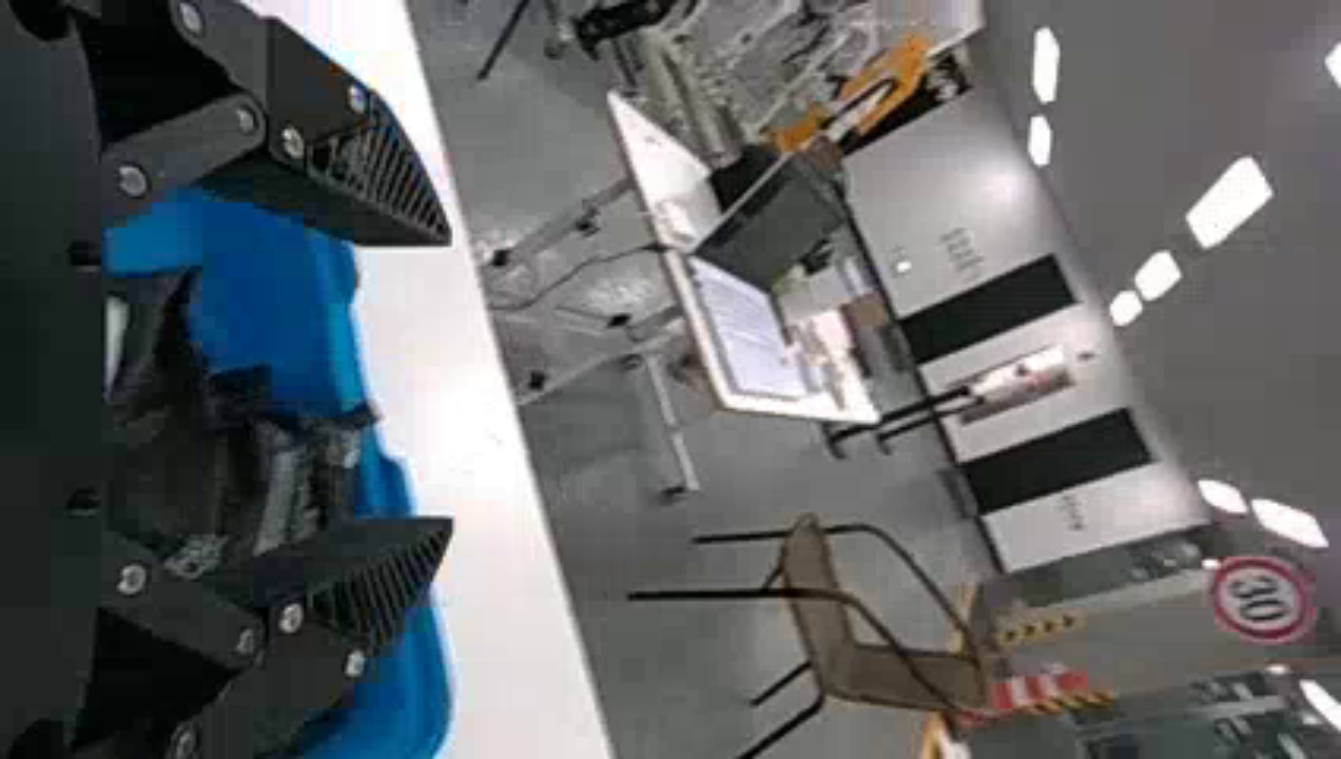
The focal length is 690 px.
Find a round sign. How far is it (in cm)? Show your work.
Location: (1260, 586)
Edges: (1263, 558), (1263, 643)
Size in pixels = 643 - 558 = 85 px
Real size ≈ 44.8 cm
Distance from the camera = focal length · real size / size in pixels = 690 · 44.8 / 85 = 363.7 cm
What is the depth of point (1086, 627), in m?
6.559
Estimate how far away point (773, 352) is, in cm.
133.4
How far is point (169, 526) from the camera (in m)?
0.216
